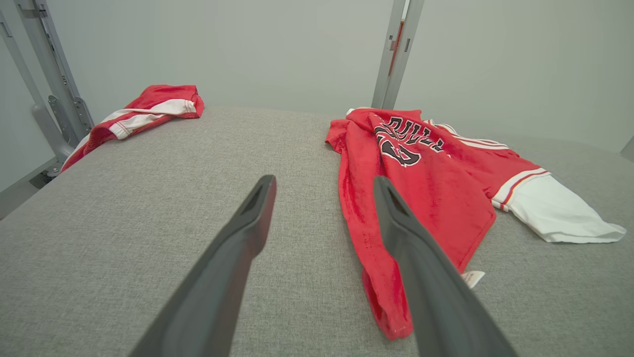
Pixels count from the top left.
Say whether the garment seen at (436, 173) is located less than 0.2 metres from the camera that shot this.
no
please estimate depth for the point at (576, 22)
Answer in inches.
It's roughly 25.4 inches from the lens.
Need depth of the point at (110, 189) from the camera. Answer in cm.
I'd say 26.0 centimetres.
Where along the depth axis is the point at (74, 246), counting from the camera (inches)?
Approximately 7.9 inches.
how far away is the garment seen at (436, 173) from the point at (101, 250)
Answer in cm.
Somewhere around 34.5 centimetres.
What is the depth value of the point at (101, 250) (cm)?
Maybe 20.1 centimetres.
